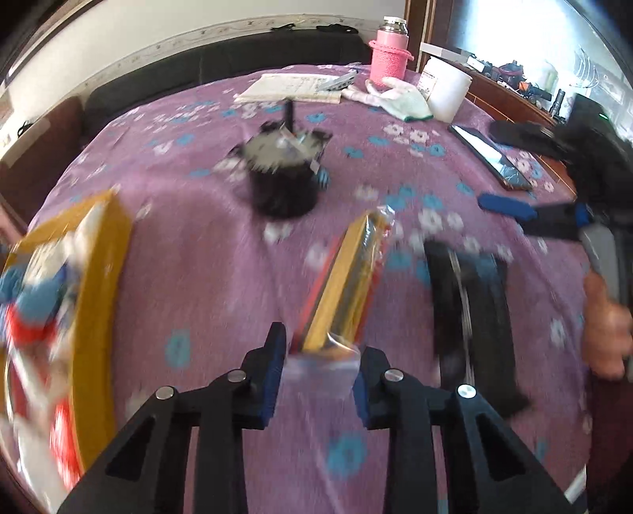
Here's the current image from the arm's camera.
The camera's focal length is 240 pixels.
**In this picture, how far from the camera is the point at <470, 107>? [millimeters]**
Depth: 327 millimeters.

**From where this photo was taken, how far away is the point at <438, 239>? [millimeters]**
182 millimeters, roughly.

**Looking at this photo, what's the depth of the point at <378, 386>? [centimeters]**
I'd say 7.7 centimeters.

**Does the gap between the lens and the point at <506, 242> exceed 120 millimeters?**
Yes.

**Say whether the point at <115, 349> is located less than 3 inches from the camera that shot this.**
No.

